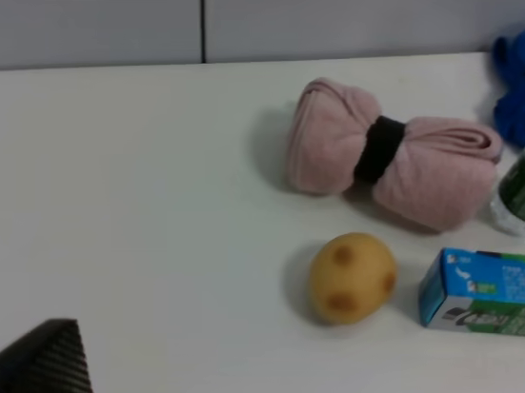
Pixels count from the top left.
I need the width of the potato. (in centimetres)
around 7.2 centimetres
